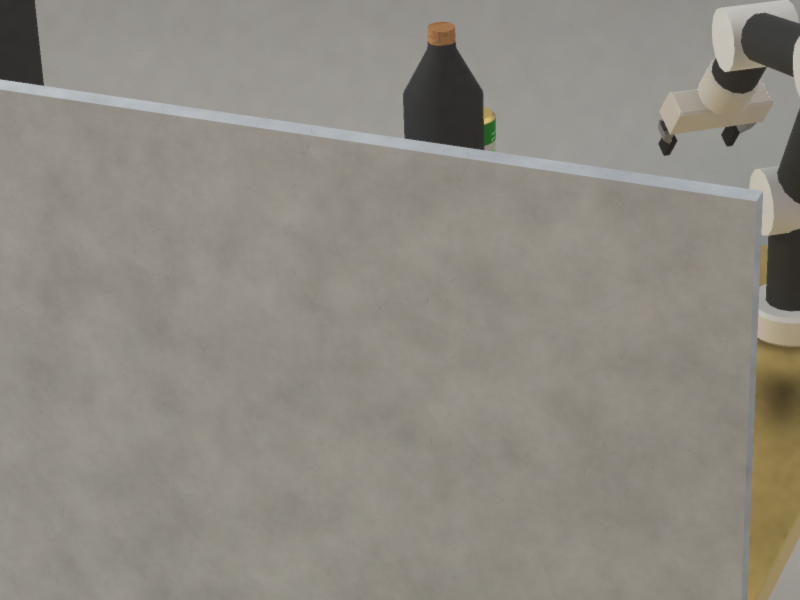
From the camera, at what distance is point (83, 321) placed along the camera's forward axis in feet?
7.618

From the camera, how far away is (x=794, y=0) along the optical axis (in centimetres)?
564.5

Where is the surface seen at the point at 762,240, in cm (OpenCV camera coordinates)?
(66.7, -10.9, 459.4)

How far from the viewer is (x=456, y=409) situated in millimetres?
2196

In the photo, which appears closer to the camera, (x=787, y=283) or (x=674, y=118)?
(x=787, y=283)

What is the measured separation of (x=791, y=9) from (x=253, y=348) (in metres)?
0.840

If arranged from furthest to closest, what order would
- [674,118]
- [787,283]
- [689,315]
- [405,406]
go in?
[674,118]
[787,283]
[405,406]
[689,315]

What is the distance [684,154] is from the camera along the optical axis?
16.195 ft

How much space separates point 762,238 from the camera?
4.601 m

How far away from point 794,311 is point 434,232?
68.5cm

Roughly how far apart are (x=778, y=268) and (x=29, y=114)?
2.820 feet

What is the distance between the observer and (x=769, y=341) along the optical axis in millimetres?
2683

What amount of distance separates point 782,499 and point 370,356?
0.470m

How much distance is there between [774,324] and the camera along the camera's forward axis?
267.0cm

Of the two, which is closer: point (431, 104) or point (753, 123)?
point (431, 104)

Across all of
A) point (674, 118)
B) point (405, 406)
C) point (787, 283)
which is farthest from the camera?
point (674, 118)

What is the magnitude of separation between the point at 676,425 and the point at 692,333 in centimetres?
9.2

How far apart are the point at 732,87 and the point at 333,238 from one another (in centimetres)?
80.1

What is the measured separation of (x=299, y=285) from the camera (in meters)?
2.204

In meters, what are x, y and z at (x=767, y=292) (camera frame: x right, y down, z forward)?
(0.396, -0.008, 2.693)

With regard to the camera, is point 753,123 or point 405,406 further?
point 753,123

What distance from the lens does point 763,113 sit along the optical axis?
9.512 feet

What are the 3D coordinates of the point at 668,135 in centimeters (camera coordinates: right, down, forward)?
(31.0, -19.0, 288.4)
